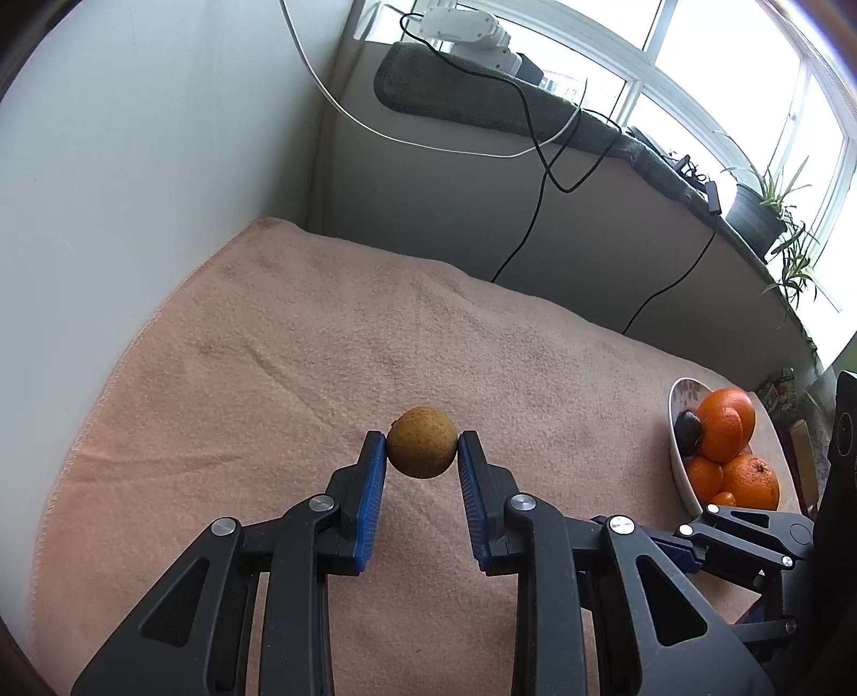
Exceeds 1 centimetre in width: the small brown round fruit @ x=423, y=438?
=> yes
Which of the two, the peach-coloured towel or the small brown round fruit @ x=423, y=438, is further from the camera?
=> peach-coloured towel
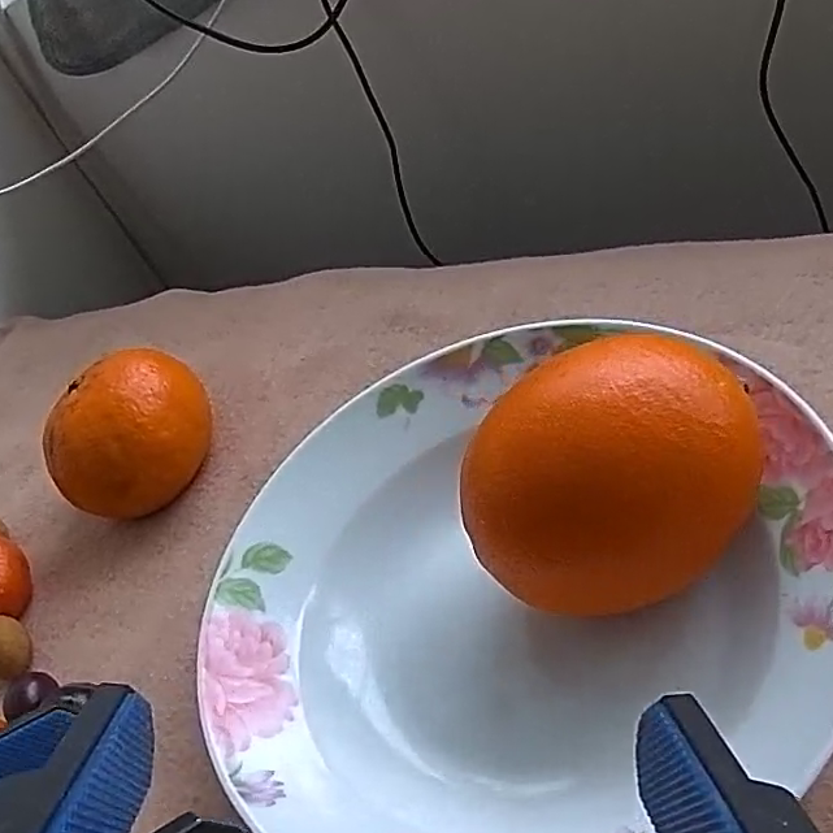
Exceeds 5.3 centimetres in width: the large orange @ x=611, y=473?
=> yes
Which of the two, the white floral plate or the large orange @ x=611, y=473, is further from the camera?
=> white floral plate
